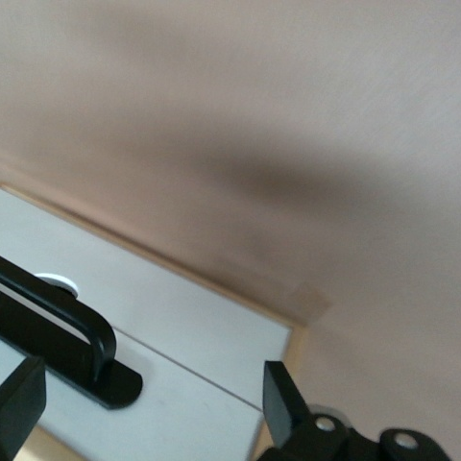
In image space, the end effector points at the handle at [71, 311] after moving up.
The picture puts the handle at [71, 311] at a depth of 8.0 inches.
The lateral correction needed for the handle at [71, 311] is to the left.
